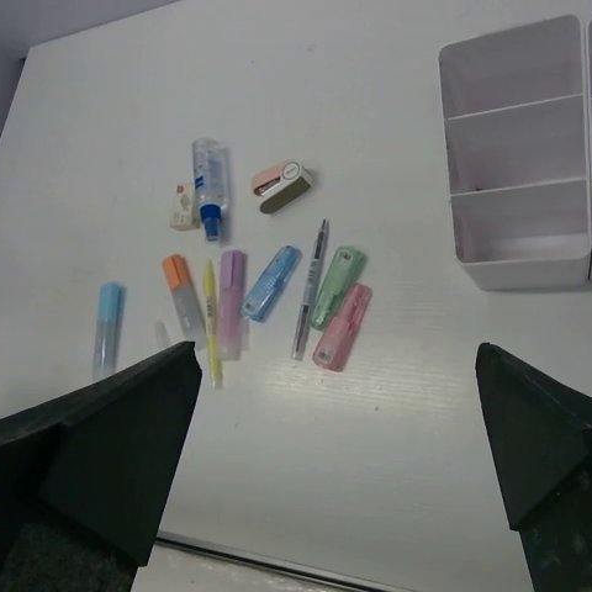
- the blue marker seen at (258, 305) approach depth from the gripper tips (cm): 22
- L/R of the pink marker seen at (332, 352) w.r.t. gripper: left
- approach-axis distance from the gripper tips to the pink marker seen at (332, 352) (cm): 16
